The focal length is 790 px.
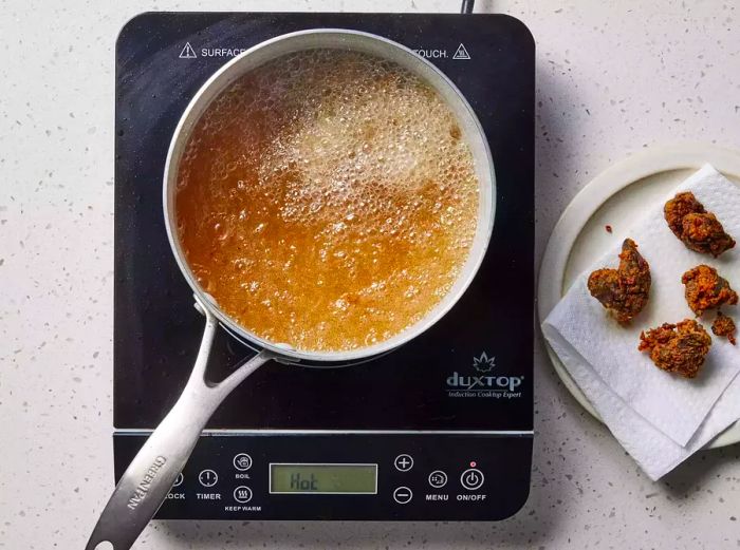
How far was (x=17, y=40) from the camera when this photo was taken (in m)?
0.85

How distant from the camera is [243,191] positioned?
2.35 feet

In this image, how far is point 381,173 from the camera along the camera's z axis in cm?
73

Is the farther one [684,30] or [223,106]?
[684,30]

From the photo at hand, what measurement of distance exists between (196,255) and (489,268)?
0.95 feet

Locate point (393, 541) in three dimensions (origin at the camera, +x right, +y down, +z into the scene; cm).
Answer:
(3, 28, 84)

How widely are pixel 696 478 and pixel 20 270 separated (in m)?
0.76

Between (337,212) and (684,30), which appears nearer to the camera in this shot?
(337,212)

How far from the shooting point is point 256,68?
725mm

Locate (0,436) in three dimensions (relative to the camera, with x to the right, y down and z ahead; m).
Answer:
(-0.39, 0.17, 0.85)

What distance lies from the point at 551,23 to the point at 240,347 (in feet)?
1.56

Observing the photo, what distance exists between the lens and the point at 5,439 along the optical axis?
2.78 feet

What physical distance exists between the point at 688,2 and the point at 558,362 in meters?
0.42

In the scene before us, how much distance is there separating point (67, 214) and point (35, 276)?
0.07 metres

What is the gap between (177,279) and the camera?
79 centimetres

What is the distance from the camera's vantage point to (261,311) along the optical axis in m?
0.71

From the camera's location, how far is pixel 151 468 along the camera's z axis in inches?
26.5

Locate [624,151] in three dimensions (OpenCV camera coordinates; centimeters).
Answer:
(27, -13, 85)

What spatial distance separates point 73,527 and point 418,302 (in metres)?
0.45

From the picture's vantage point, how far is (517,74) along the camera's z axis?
80 cm

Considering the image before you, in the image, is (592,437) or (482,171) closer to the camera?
(482,171)
